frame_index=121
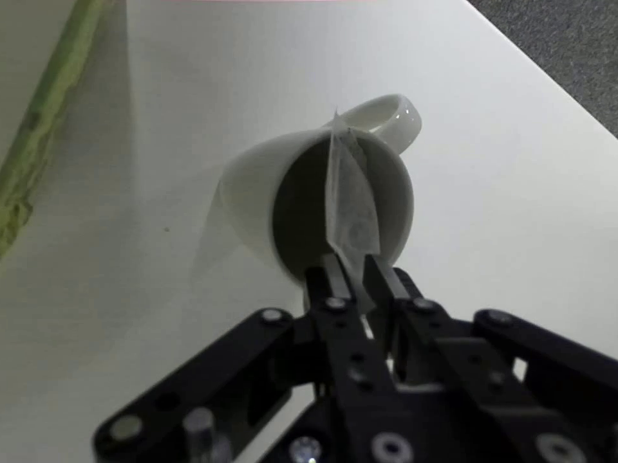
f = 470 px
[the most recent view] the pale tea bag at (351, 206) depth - 18 cm
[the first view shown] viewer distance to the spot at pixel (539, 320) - 44 cm
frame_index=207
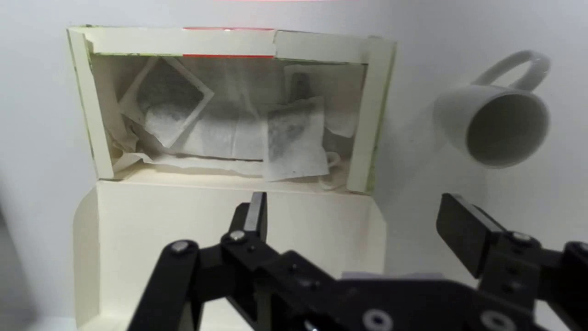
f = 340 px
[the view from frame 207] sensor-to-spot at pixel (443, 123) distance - 37 cm
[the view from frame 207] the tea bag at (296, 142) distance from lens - 34 cm
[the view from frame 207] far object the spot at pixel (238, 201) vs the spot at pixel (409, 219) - the spot at pixel (409, 219)
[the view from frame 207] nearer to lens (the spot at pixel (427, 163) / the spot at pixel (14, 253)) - the spot at pixel (427, 163)
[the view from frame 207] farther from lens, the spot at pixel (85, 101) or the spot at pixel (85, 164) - the spot at pixel (85, 164)
